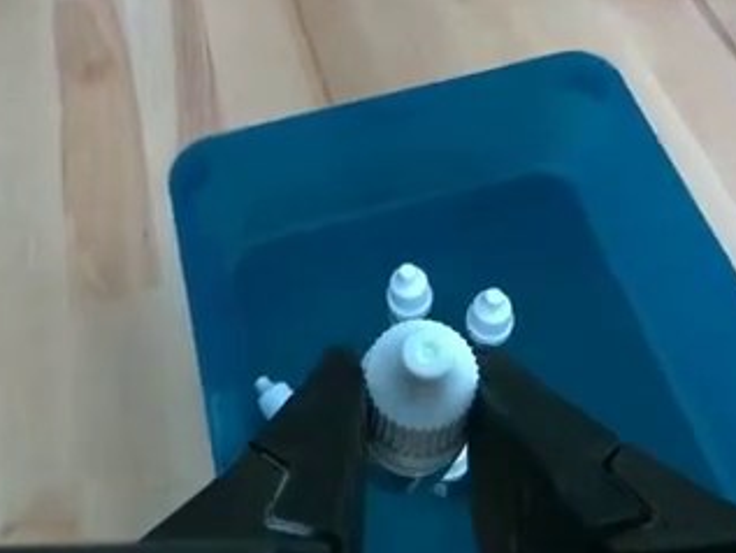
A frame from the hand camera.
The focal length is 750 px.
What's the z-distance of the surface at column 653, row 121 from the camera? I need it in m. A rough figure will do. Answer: 0.37 meters
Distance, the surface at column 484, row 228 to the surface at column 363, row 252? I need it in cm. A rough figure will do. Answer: 6 centimeters
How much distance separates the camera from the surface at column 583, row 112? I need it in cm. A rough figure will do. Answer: 33 centimeters
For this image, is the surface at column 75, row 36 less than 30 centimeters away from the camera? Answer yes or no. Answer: No
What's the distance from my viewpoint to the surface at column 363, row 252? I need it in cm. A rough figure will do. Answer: 34 centimeters
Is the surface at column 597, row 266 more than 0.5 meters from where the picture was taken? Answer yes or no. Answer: No
